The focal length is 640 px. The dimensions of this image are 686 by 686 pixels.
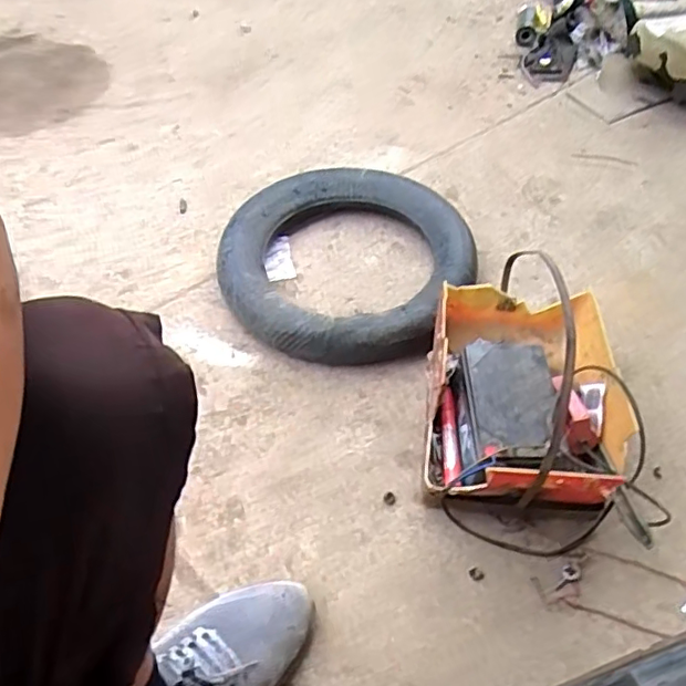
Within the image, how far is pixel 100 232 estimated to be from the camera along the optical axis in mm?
1029

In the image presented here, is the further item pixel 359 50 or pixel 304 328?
pixel 359 50

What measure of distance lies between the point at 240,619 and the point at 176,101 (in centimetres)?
104.3

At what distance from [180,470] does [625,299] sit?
2.655 ft

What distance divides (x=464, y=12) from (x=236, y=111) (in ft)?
1.941

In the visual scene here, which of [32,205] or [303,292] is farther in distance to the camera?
[32,205]

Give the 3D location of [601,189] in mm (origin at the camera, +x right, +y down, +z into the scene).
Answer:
(435, -258, 1077)

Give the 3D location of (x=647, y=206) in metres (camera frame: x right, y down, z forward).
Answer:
(0.501, -0.225, 1.052)

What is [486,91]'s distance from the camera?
4.120 feet

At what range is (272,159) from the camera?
44.42 inches

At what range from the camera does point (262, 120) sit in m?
1.234

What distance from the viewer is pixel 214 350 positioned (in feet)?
2.892

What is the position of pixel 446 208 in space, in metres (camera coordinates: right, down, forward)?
(0.155, -0.202, 0.961)

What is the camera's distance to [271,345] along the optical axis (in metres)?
0.865

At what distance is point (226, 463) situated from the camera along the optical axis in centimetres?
77.5

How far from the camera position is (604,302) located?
0.930 m

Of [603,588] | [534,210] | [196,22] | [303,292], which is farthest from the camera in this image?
[196,22]

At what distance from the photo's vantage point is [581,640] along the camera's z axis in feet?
2.158

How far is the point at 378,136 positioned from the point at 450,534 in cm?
75.8

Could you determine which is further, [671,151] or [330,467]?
[671,151]

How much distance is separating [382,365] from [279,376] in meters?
0.138

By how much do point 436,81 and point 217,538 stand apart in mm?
994

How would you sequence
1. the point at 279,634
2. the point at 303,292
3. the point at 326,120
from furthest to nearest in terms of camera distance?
the point at 326,120 > the point at 303,292 > the point at 279,634
